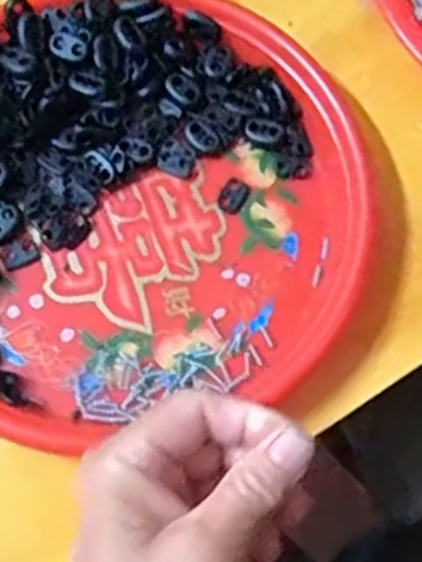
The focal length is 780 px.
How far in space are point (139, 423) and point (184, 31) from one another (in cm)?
22.8

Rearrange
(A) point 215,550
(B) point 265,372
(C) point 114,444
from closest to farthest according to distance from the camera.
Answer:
(A) point 215,550 → (C) point 114,444 → (B) point 265,372

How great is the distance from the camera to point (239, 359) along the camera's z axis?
0.36m

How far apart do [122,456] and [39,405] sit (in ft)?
0.37

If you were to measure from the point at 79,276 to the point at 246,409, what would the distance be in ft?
0.46

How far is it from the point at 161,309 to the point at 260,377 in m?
0.06

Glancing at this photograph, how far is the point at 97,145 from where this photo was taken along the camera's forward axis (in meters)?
0.39

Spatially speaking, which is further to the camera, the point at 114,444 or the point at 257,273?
the point at 257,273

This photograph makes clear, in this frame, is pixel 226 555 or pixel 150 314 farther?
pixel 150 314

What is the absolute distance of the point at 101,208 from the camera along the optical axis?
38.9 cm

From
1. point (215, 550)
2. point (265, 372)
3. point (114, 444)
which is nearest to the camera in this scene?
point (215, 550)

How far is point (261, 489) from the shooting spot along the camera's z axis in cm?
24.6

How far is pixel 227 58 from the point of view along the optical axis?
40.8 cm

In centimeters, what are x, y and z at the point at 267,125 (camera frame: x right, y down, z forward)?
(2.8, -7.9, 40.1)

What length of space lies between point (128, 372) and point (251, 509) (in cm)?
13.2

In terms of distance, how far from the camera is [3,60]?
38.5cm

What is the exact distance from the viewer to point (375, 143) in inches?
16.31

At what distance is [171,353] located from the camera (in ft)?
1.19

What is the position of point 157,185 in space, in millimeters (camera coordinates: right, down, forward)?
(-27, -48, 394)

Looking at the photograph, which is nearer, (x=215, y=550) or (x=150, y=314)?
(x=215, y=550)

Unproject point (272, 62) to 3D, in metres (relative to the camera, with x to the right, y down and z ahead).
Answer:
(0.031, -0.111, 0.403)

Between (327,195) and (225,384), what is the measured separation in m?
0.11

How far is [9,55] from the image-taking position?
386mm
